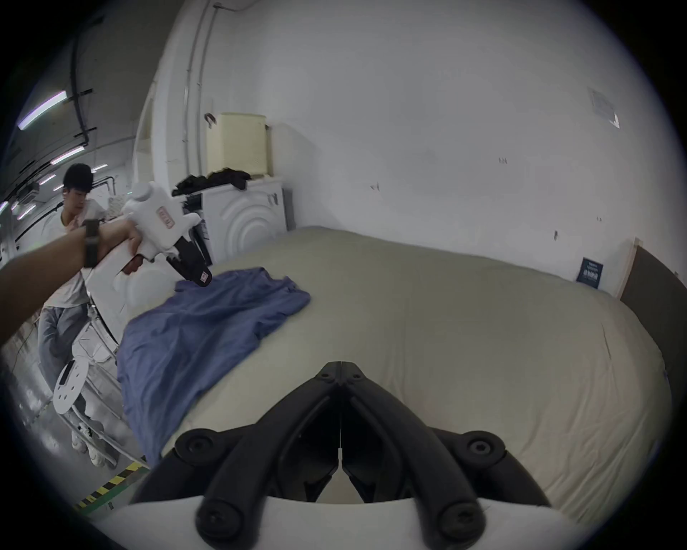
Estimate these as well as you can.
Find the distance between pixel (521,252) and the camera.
The depth of pixel (521,252) is 723 mm.

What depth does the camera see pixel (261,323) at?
Relative to the camera, pixel (261,323) sits at a depth of 444 mm.

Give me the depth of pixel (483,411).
The z-distance from the camera to pixel (483,411) is 225 mm.

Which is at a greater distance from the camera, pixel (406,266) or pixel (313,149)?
When pixel (406,266) and pixel (313,149) are compared by camera distance, the farther is pixel (313,149).

